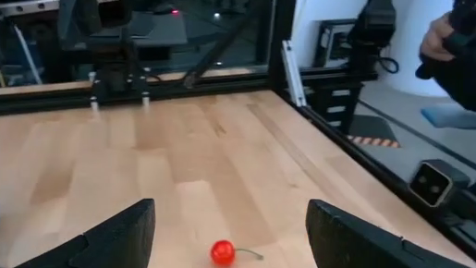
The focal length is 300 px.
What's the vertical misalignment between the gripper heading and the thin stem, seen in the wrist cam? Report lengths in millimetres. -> down by 144 mm
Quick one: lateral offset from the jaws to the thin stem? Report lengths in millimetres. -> right by 27 mm
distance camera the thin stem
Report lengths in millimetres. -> 319 mm
